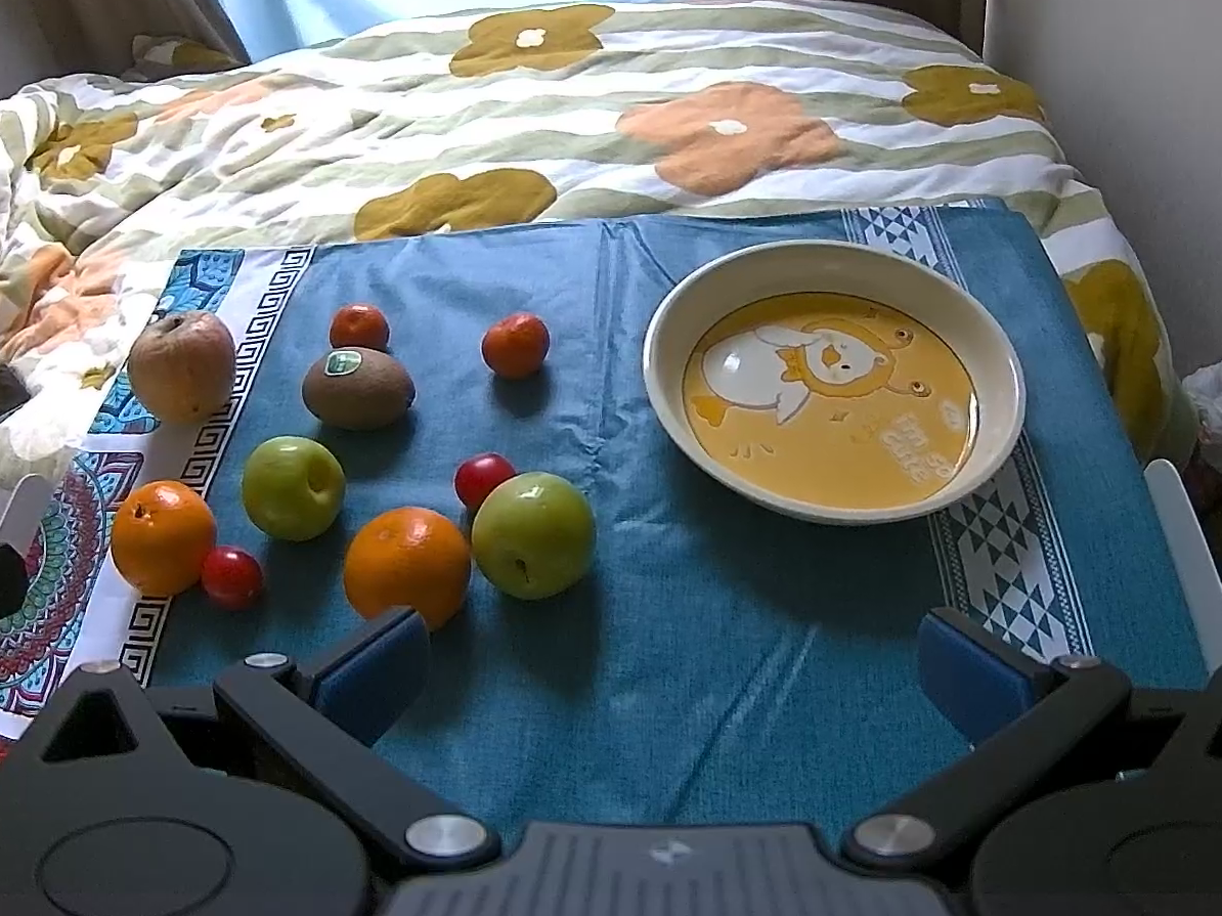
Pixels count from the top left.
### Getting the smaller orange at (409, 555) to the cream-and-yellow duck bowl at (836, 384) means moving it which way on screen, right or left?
right

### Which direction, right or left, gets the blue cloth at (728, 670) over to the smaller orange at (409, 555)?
left

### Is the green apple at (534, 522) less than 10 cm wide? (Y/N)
Y

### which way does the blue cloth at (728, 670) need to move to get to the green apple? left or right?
left

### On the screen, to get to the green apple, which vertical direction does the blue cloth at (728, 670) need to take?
up

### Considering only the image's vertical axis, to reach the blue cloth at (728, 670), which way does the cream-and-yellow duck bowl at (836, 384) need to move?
down

